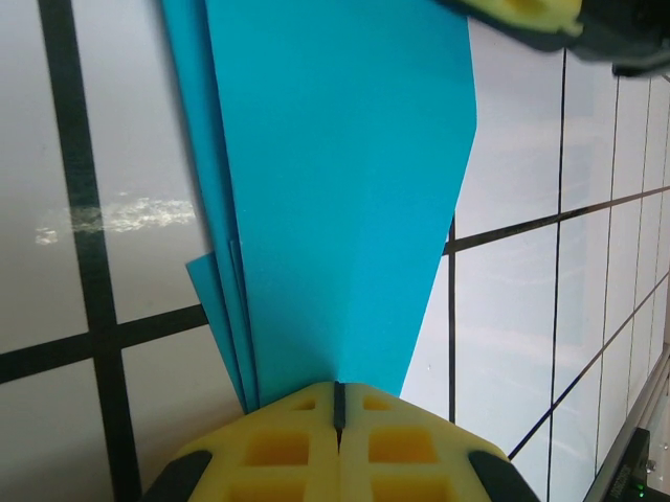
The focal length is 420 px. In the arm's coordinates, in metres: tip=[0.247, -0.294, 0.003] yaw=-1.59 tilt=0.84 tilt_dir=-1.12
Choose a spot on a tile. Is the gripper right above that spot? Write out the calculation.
Tile: at (140, 145)
Going straight down, the gripper lands at: (327, 398)
Offset right in the picture ≈ -0.039 m
Offset up in the picture ≈ 0.054 m
Picture right, in the arm's axes = (cos(yaw), sin(yaw)) = (cos(-1.59), sin(-1.59)) = (-0.019, -1.000)
Picture up, in the arm's axes = (-sin(yaw), cos(yaw)) = (1.000, -0.019)
Move = offset right * picture right + offset up * picture up = -0.039 * (-0.019, -1.000) + 0.054 * (1.000, -0.019) = (0.055, 0.038) m
New position = tip + move = (0.247, -0.294) + (0.055, 0.038) = (0.302, -0.256) m
Length of the move = sqrt(0.055^2 + 0.038^2) = 0.067 m
Lined up (within 0.02 m)? 0.067 >= 0.02, so no
